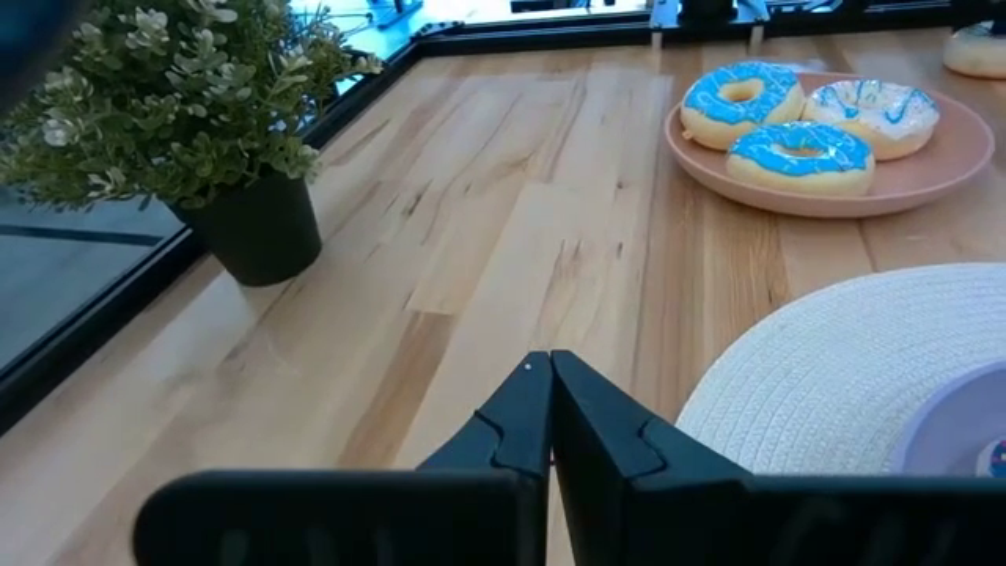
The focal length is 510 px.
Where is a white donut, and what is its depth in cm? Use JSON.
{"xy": [882, 110], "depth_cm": 33.2}
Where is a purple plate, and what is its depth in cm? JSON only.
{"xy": [959, 422], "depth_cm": 18.3}
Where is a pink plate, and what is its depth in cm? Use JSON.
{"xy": [962, 131], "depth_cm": 32.8}
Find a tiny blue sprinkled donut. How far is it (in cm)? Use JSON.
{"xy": [808, 158], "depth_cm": 30.0}
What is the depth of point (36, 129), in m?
0.216
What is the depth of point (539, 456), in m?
0.063
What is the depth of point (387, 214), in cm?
38.7
